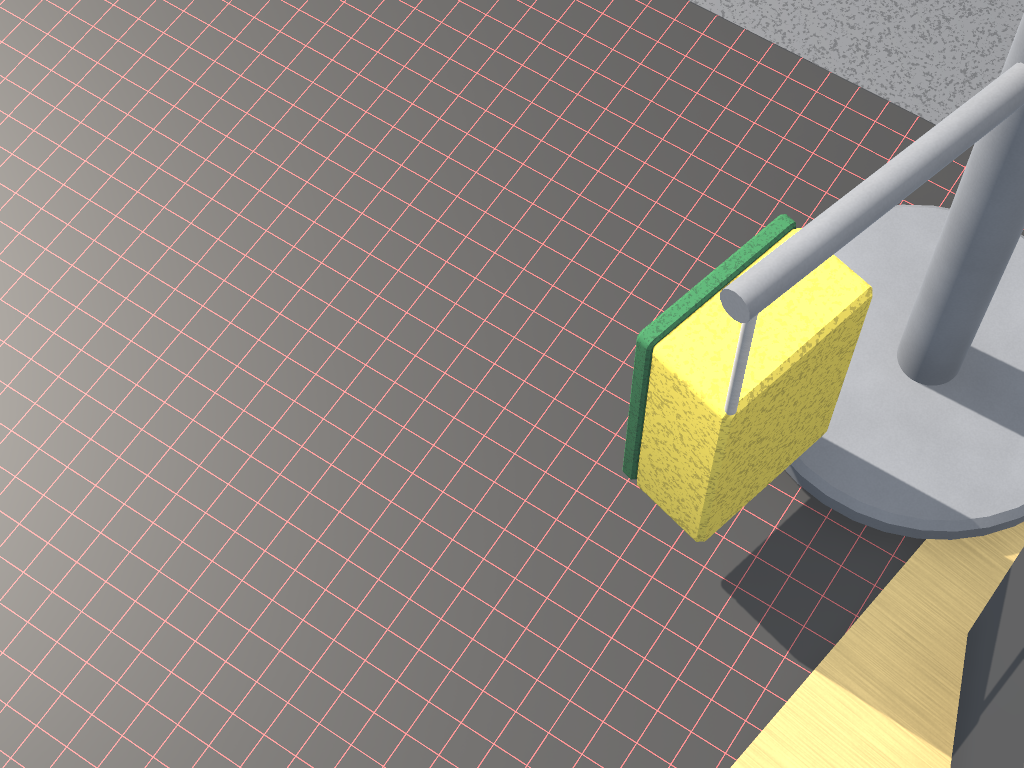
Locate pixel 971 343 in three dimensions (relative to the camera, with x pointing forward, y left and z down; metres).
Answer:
(0.654, -0.167, -0.015)

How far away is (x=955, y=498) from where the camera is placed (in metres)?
0.651

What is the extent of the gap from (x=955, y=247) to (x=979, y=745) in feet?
0.530

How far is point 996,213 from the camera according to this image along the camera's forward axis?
0.566 meters

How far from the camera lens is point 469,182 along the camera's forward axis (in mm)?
734

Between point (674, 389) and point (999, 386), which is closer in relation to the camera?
point (674, 389)

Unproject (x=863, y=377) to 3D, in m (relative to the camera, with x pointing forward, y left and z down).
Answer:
(0.674, -0.132, -0.002)

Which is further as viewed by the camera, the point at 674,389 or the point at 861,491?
the point at 861,491

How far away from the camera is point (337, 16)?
0.774m

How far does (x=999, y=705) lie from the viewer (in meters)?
0.554

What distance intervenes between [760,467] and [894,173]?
14.5 cm

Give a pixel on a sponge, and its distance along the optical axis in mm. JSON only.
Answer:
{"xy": [776, 393], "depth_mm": 545}

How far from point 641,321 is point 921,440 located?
0.118 m

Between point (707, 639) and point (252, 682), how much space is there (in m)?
0.163

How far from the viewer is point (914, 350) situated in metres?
0.657

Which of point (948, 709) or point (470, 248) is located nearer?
point (948, 709)

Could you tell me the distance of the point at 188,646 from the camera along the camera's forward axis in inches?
25.46

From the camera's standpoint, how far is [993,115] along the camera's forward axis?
49.6cm
